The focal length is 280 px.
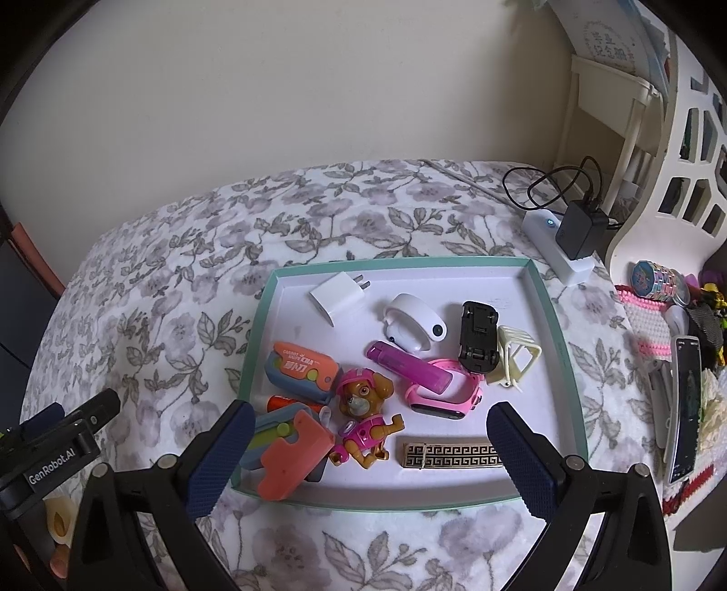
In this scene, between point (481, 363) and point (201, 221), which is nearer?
point (481, 363)

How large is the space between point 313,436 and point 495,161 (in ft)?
1.839

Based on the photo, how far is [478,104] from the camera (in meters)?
0.390

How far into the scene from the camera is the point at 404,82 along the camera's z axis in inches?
14.56

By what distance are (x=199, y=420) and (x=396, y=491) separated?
0.677 ft

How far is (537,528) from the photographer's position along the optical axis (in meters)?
0.151

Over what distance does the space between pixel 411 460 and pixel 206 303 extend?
1.012ft

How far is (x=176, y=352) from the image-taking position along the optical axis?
288 mm

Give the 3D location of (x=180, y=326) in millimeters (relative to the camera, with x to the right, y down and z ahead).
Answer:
(-250, 8, 311)

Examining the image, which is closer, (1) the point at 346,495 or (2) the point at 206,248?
(1) the point at 346,495

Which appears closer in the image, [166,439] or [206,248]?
[166,439]

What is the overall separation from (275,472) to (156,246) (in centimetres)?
52.4

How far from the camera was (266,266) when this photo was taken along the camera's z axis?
344 millimetres

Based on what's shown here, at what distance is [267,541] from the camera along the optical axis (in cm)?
17.1

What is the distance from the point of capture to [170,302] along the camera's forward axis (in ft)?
1.109

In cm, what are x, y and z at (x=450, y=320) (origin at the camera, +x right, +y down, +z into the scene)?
(8.1, 0.0, 27.0)

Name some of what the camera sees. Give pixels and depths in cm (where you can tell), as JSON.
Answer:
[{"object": "black adapter", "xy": [577, 232], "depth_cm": 23.6}, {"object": "pink watch", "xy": [455, 398], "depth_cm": 22.7}, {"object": "white charger", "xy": [336, 298], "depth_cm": 26.6}, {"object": "white earbud case", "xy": [411, 321]}, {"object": "teal-rimmed white tray", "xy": [552, 314], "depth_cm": 23.1}, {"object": "phone", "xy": [684, 405]}]

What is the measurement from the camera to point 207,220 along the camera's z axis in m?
0.443
